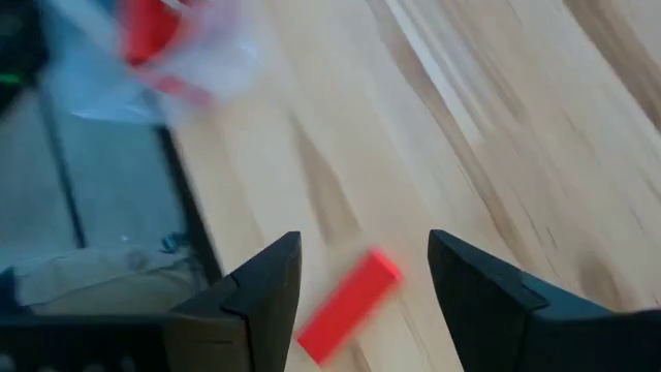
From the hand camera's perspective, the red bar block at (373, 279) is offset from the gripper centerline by 8.3 centimetres down.
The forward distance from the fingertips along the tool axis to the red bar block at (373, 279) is 9.5 centimetres.
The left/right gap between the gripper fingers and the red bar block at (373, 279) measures 1.4 centimetres right.
